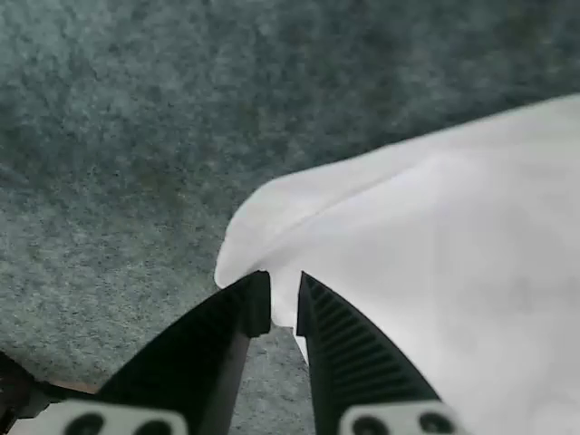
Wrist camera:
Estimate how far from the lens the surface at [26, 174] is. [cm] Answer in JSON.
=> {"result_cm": 15.2}
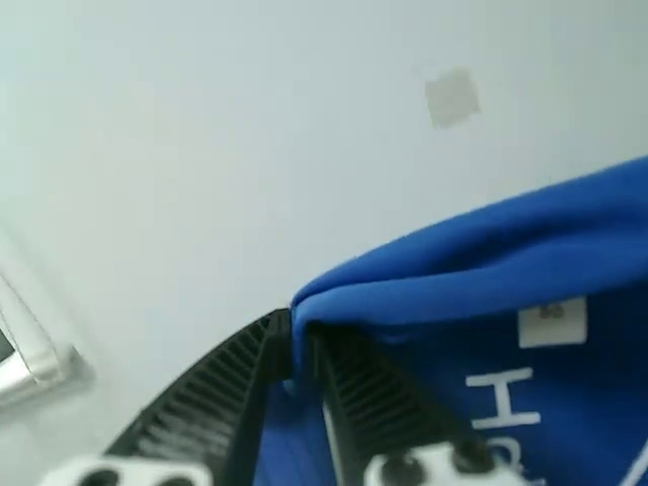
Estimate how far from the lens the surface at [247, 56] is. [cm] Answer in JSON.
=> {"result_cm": 56.6}
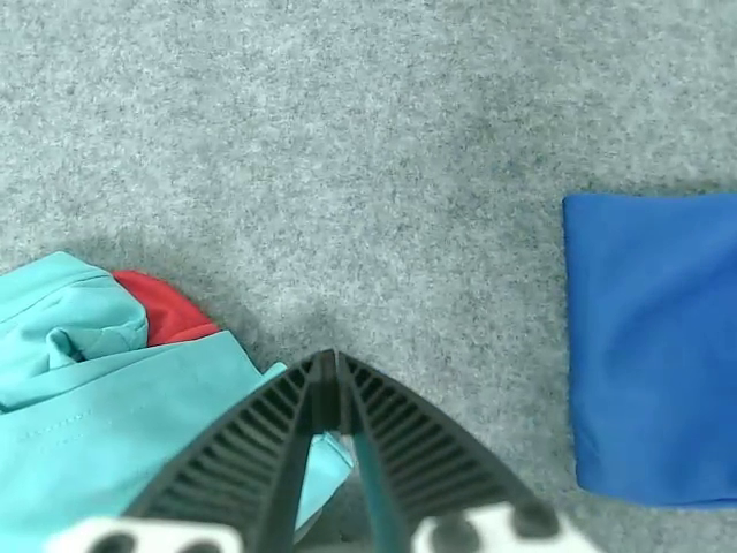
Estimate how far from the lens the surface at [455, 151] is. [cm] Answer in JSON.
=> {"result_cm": 27.4}
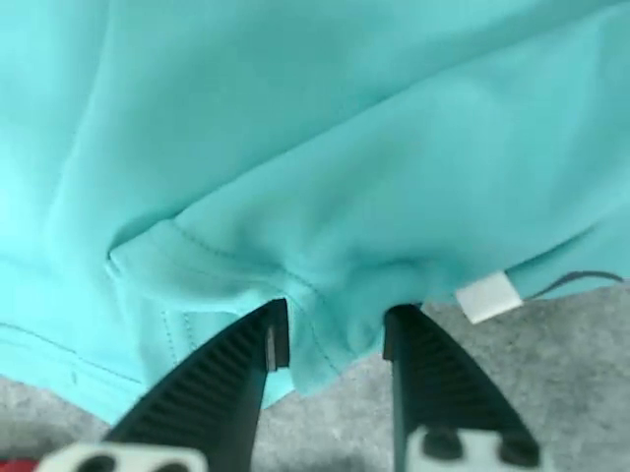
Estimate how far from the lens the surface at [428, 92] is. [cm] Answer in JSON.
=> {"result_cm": 11.6}
